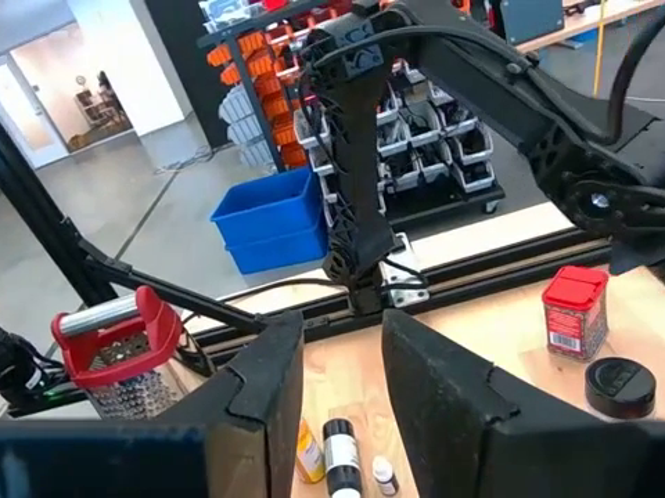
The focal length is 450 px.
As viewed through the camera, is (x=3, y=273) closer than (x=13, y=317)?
No

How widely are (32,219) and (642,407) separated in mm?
645

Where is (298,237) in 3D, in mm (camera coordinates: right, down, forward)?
(-181, -61, 2313)

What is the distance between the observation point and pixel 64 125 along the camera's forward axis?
15.873ft

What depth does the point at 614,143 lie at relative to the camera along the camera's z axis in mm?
280

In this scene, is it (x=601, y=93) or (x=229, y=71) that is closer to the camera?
(x=229, y=71)

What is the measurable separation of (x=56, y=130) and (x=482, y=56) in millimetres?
5577

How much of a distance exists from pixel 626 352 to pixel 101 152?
18.517 ft

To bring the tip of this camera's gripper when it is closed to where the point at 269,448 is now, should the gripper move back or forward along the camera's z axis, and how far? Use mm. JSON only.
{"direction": "back", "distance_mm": 51}

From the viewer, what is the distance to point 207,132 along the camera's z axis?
4685mm

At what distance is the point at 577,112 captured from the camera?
0.29 m

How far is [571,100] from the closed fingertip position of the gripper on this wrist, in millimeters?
270

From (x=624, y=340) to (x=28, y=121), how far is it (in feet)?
18.89

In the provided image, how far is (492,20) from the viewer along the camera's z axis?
2023mm

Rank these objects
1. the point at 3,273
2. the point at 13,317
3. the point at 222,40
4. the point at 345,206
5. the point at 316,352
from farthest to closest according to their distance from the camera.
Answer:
1. the point at 3,273
2. the point at 13,317
3. the point at 222,40
4. the point at 316,352
5. the point at 345,206

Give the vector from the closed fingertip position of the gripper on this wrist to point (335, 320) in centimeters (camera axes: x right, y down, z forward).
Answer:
(0.2, 8.5, 55.0)

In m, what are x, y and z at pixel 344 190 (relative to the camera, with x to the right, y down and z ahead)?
(0.012, -0.067, 0.515)

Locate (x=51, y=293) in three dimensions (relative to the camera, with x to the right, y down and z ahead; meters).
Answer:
(-2.016, 0.323, 3.048)

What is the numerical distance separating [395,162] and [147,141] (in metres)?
3.57

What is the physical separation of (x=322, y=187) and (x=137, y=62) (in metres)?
3.43

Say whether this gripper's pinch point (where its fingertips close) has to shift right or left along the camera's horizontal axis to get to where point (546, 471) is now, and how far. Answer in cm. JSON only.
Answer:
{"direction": "right", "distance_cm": 2.1}

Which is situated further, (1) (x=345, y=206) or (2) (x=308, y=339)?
(2) (x=308, y=339)

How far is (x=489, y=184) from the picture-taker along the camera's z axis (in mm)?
2258

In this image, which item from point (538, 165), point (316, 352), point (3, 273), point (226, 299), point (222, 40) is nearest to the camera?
point (538, 165)

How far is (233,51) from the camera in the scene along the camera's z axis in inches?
91.35

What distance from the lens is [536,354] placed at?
53.3 cm

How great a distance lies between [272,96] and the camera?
97.18 inches
